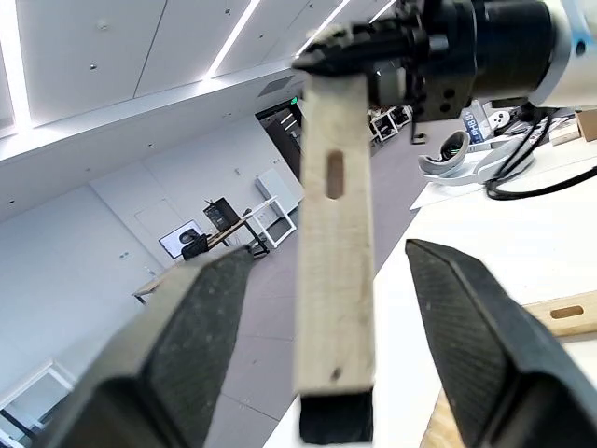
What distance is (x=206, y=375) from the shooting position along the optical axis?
0.07 m

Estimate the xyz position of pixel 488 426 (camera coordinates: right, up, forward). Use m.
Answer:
(0.037, -0.039, 0.058)

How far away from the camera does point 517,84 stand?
0.18 metres

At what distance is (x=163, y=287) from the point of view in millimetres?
65

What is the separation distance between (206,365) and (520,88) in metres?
0.23

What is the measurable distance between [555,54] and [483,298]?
19.2 cm

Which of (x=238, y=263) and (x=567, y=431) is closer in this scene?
(x=567, y=431)

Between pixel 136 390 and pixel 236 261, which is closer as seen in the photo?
pixel 136 390

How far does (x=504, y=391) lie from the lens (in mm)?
53

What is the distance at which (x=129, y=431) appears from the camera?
0.167ft

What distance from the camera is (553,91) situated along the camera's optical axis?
175 millimetres

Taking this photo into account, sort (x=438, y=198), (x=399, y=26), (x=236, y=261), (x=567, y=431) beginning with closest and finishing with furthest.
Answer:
(x=567, y=431)
(x=236, y=261)
(x=399, y=26)
(x=438, y=198)

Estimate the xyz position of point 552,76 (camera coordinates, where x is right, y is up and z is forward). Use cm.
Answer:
(15.1, 9.9, 17.0)

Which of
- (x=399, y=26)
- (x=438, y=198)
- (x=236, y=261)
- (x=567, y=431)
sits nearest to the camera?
(x=567, y=431)

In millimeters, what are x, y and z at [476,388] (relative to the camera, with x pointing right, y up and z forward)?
(37, -33, 61)

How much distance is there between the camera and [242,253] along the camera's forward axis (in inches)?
3.60

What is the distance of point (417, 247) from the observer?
89mm

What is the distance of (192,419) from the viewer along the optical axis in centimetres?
6.2

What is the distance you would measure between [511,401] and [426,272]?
0.122 feet

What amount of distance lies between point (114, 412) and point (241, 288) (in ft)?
0.14

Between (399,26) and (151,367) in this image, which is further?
(399,26)

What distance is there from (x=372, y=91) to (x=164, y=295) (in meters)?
0.16

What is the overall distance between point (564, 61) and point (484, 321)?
0.642 feet
